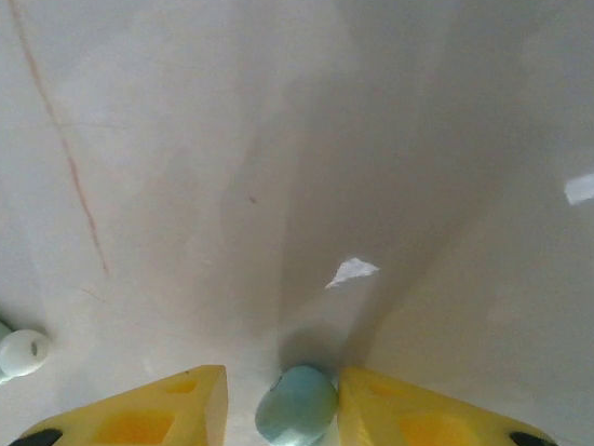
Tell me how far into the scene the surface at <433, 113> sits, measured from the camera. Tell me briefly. The surface at <433, 113> lies at roughly 6.4 cm from the camera.
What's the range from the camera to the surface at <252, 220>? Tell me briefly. In this image, the depth of the surface at <252, 220> is roughly 8.0 cm.
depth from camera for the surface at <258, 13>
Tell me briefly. The surface at <258, 13> has a depth from the camera of 6.2 cm.
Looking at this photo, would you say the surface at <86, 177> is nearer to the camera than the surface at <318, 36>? no
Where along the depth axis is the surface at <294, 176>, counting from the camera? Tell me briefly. In this image, the depth of the surface at <294, 176> is roughly 7.4 cm.
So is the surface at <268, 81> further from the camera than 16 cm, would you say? no
